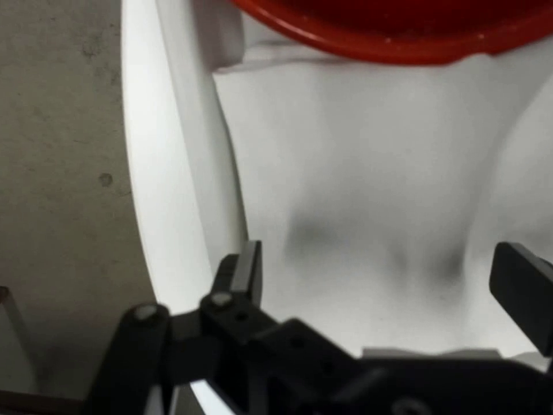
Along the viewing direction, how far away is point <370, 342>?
204 millimetres.
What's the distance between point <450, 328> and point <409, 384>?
130 millimetres.
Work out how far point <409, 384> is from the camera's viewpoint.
80 millimetres.
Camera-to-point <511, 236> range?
177 millimetres.
